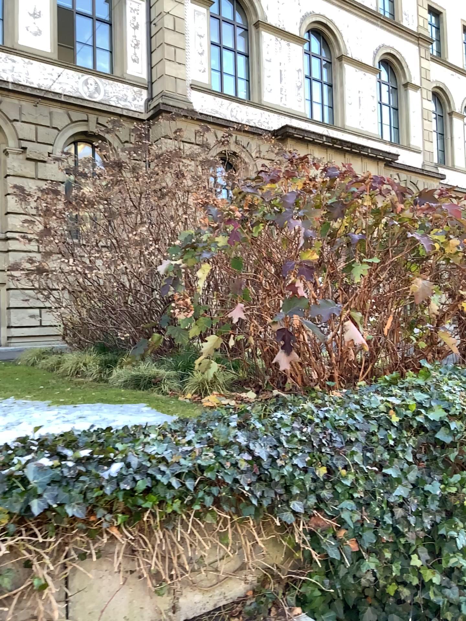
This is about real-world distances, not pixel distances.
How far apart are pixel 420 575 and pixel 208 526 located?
0.98 meters

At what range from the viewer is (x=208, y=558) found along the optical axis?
1827 millimetres

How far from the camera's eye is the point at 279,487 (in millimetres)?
1936

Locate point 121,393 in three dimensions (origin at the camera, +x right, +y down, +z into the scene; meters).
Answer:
(-0.99, 0.80, 4.59)

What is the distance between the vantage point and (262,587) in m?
1.94

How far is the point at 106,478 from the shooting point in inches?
63.7

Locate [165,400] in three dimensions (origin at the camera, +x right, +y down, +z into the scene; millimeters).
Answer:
(-534, 770, 4109)

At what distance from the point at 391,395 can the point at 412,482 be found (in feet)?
1.66

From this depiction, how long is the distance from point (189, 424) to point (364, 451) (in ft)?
2.47

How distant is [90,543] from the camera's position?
1.58m

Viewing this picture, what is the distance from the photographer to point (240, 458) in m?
1.89

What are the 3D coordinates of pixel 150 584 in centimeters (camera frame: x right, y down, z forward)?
(-27, 94, 172)

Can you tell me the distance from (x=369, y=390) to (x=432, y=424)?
36 centimetres

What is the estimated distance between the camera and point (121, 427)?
2.22 metres

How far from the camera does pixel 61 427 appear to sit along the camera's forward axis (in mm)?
2271

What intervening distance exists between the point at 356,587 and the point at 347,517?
1.00 ft

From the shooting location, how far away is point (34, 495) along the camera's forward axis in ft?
4.95
